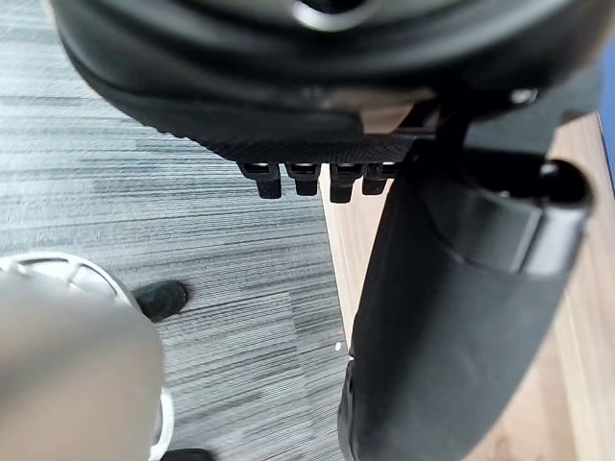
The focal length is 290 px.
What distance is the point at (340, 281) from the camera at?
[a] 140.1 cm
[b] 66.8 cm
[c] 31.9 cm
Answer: b
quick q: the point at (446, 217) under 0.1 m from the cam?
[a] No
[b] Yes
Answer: b
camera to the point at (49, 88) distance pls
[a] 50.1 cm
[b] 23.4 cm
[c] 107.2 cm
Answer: a
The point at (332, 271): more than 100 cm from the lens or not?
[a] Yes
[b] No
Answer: b
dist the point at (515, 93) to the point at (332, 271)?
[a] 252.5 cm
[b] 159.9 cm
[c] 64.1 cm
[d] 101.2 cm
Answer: c
